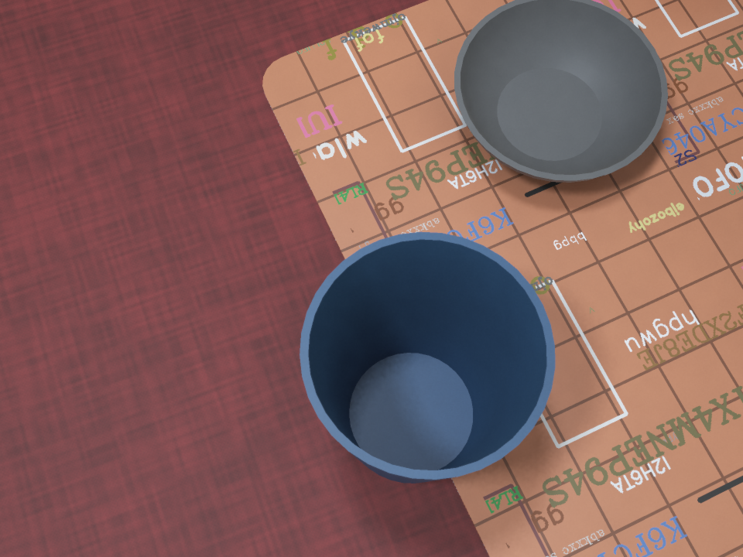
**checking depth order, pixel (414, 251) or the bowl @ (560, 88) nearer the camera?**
pixel (414, 251)

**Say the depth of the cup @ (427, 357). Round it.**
44 cm

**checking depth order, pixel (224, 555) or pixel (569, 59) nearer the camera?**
pixel (224, 555)

